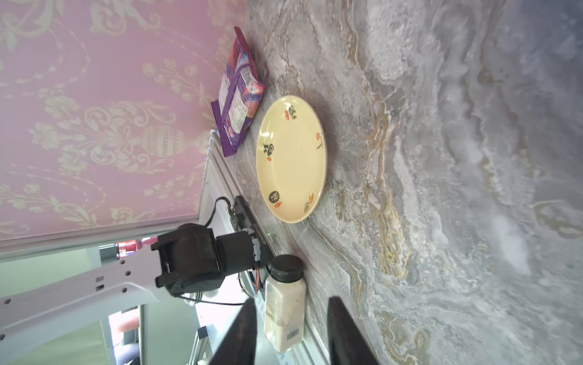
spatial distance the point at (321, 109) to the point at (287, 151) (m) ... 0.08
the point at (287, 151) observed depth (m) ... 0.32
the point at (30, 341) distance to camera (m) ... 0.25
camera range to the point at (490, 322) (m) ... 0.15
